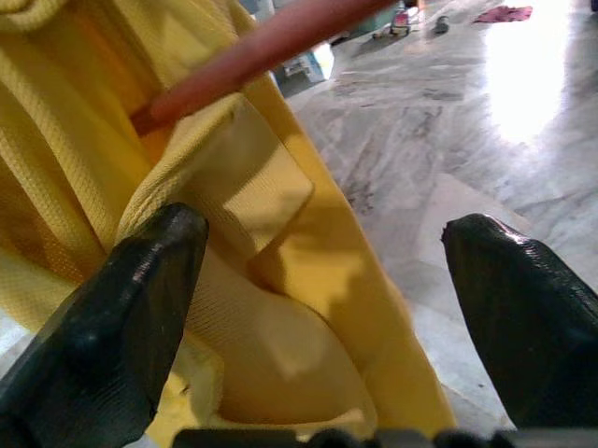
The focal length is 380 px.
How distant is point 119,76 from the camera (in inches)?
4.38

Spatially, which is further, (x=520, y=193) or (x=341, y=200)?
(x=520, y=193)

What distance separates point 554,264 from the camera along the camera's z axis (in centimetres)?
7.1

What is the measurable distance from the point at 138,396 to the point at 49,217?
51 millimetres

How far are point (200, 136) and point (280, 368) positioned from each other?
3.08 inches

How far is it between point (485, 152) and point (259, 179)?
1.194 m

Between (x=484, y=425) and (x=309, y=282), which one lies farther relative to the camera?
(x=484, y=425)

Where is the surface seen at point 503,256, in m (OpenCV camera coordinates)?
(0.041, 0.007, 0.076)

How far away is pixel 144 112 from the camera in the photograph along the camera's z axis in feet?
0.373

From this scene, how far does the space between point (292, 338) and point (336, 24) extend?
10.3 cm

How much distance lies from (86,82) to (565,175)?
1.221 m

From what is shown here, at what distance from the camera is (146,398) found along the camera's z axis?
67mm

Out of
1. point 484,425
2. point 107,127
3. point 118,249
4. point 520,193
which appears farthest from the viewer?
point 520,193

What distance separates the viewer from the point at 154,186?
8.5 cm

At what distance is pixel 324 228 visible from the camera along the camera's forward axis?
0.151 metres

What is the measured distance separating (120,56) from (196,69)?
0.024 m

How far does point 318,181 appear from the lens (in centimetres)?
14.3

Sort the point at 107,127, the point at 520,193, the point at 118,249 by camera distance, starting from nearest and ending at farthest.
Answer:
the point at 118,249 → the point at 107,127 → the point at 520,193

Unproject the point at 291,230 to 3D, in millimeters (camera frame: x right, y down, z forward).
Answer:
(-3, 4, 147)

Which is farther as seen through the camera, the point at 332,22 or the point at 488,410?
the point at 488,410

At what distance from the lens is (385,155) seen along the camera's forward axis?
1.255m

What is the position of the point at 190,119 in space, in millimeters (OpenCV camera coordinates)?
(-31, -29, 108)

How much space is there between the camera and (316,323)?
0.498ft
